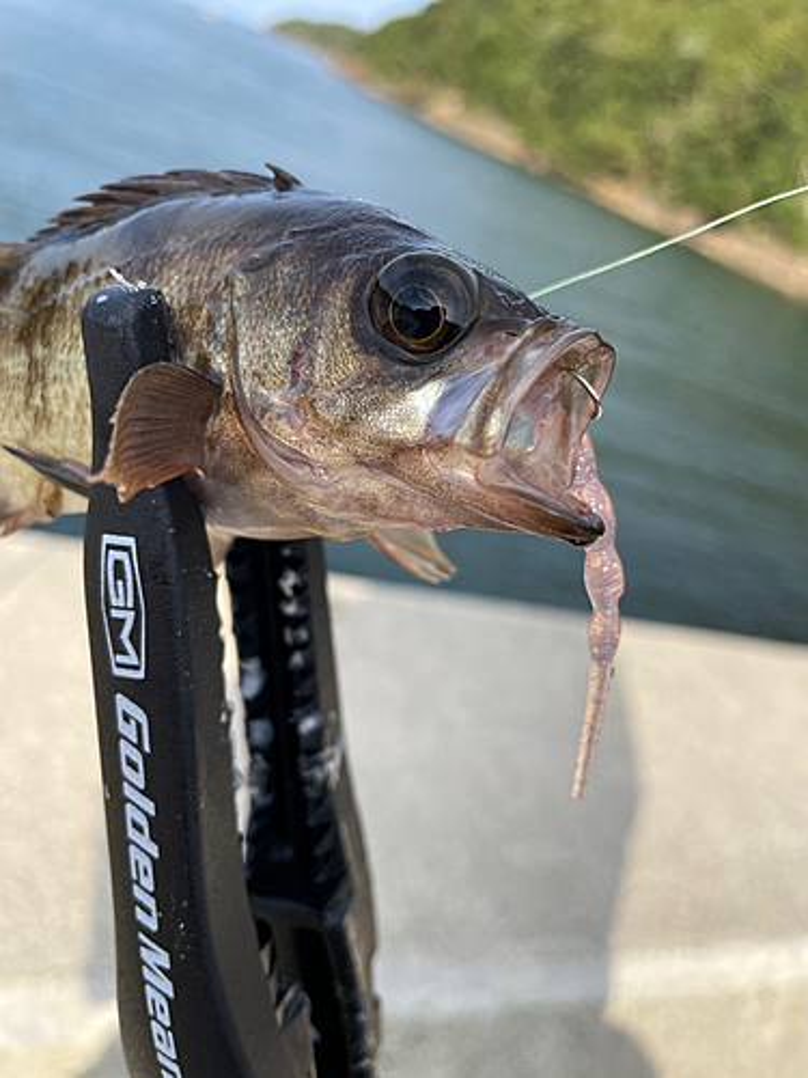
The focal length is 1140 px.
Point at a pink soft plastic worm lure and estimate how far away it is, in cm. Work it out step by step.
Pixel: (604, 611)
Opposite edges: (582, 796), (587, 434)
Size in the image = √((587 − 582)² + (796 − 434)²) = 362 px
Real size ≈ 4.0 cm
Distance = focal length × real size / size in the image = 1140 × 4.0 / 362 = 12.6 cm
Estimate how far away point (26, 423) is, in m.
0.15
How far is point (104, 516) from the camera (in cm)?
13.6
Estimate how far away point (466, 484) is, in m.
0.11
